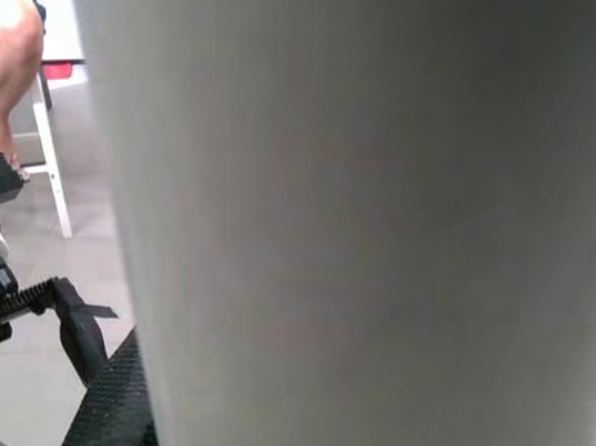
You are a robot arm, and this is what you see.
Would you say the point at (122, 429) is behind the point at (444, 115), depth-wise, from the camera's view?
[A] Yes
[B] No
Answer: [A]
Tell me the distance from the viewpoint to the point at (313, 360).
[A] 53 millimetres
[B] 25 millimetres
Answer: [A]
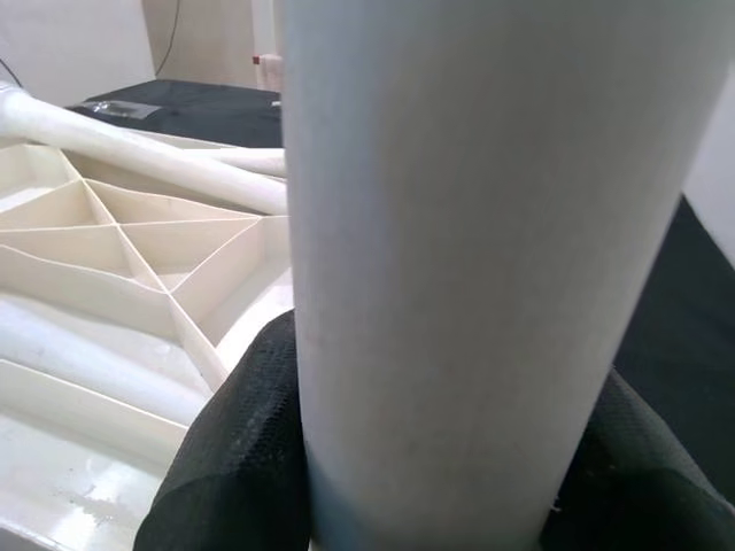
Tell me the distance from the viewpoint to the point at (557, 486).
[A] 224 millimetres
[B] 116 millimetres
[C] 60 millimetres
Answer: [C]
